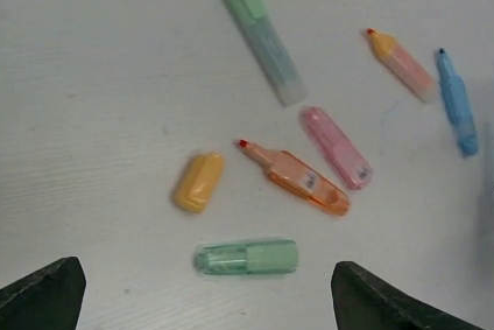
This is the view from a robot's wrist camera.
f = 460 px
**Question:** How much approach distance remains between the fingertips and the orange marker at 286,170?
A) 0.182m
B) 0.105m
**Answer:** A)

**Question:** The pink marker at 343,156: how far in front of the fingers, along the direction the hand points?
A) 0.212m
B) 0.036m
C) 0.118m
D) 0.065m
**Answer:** A)

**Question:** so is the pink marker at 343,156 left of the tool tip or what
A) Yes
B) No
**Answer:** B)

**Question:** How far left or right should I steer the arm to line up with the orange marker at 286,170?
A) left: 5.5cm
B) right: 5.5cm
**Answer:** B)

